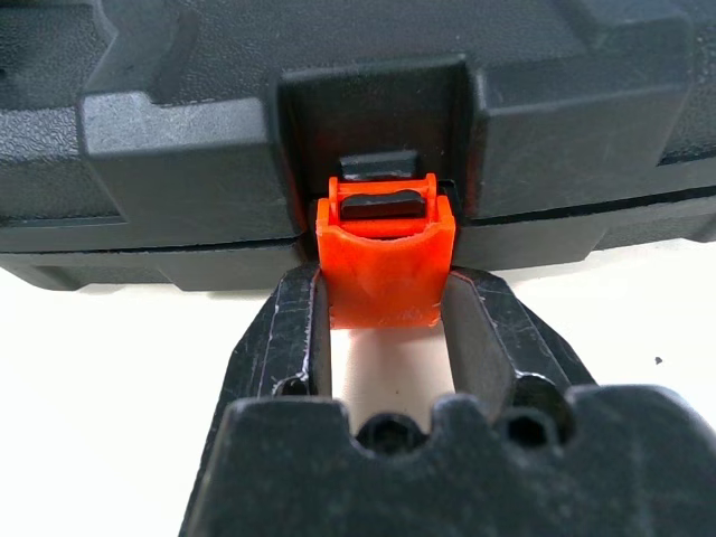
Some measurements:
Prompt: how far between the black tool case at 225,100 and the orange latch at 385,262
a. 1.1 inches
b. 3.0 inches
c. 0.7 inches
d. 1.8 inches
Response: d.

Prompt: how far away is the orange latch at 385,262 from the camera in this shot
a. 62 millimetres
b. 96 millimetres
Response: b.

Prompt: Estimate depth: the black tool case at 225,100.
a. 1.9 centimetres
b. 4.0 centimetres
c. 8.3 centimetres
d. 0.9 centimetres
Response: c.

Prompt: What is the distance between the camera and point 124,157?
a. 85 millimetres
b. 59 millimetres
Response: a.

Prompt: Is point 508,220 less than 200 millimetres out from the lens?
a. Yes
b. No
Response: a.

